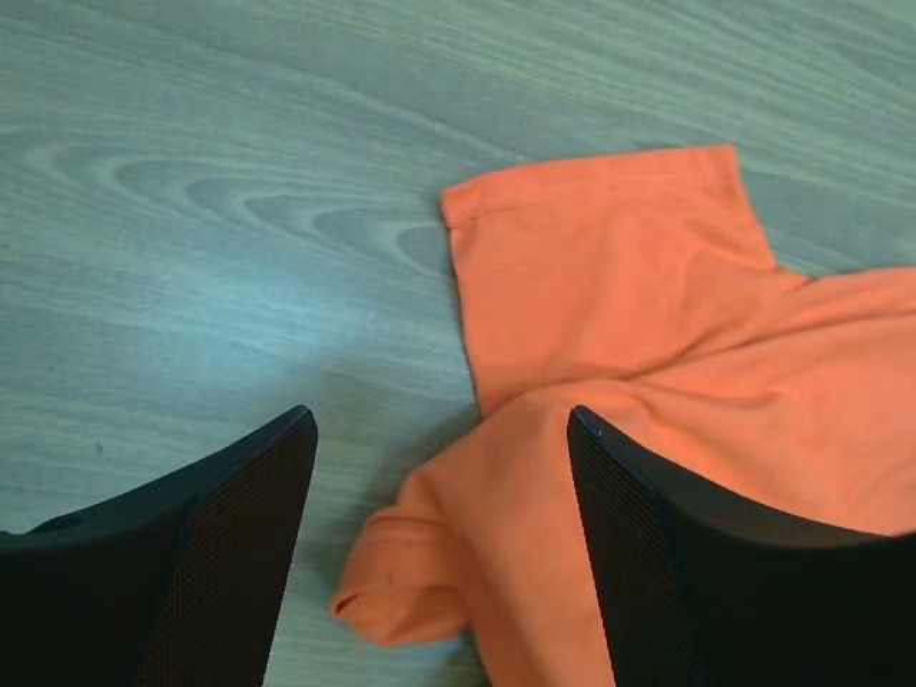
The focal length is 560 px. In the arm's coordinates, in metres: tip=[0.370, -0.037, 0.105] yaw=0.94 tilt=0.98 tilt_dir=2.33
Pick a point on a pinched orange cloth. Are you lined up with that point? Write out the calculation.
Pinched orange cloth: at (627, 294)
Where the gripper would land if lowered vertically: (394, 405)
Offset right in the picture ~ 0.111 m
Offset up in the picture ~ 0.051 m
Picture right, in the arm's axes = (cos(yaw), sin(yaw)) = (cos(0.94), sin(0.94)) = (0.590, 0.808)
Picture up, in the arm's axes = (-sin(yaw), cos(yaw)) = (-0.808, 0.590)
Move = offset right * picture right + offset up * picture up = 0.111 * (0.590, 0.808) + 0.051 * (-0.808, 0.590) = (0.024, 0.120) m
Goal = tip + move = (0.370, -0.037) + (0.024, 0.120) = (0.394, 0.083) m
Distance to move = sqrt(0.024**2 + 0.120**2) = 0.122 m
Lined up (within 0.02 m)? 0.122 >= 0.02, so no
